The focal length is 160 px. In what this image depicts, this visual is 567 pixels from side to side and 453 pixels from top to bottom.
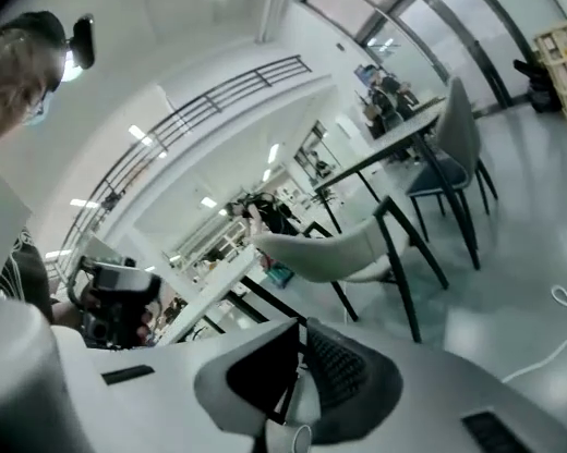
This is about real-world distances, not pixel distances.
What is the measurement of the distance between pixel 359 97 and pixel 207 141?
3130 mm

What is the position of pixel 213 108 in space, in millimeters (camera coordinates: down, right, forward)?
(-2385, -1459, 2902)

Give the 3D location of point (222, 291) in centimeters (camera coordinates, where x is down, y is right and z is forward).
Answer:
(16.9, -16.3, 41.1)

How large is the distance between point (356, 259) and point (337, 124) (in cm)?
439.3

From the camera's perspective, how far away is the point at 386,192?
2.208m

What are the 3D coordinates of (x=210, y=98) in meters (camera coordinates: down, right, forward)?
(-2.626, -1.536, 2.870)

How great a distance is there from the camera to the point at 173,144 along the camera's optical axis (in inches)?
108.91

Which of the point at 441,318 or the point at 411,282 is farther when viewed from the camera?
the point at 411,282

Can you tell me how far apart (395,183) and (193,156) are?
336.6 centimetres

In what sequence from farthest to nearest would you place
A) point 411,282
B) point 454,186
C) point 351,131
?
point 351,131 > point 411,282 > point 454,186

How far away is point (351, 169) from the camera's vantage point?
88.1cm

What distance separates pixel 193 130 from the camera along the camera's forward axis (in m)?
2.845

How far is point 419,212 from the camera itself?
811 mm

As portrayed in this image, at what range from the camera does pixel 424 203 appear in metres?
1.211

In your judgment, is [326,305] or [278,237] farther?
[326,305]

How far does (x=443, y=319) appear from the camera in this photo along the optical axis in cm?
46.0

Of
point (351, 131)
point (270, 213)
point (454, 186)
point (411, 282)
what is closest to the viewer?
point (454, 186)

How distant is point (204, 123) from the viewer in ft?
9.456

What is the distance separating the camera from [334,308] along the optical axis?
1101 millimetres

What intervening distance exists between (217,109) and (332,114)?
9.679 ft

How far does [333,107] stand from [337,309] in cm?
476.8

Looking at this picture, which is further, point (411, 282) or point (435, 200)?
point (435, 200)

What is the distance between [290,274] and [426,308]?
174.0cm
